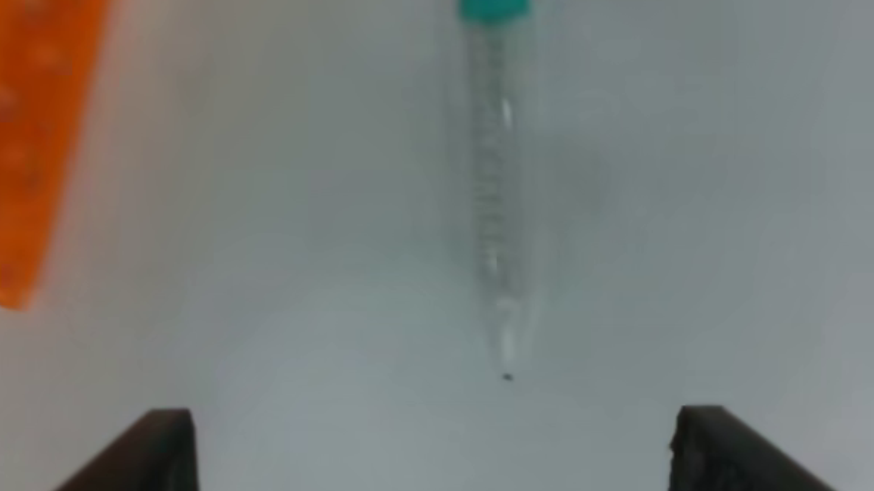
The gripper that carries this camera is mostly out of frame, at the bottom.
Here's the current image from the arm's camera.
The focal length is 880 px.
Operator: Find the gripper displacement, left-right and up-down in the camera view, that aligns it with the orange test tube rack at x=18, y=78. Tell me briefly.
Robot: Roughly 11.9 cm left and 1.7 cm up.
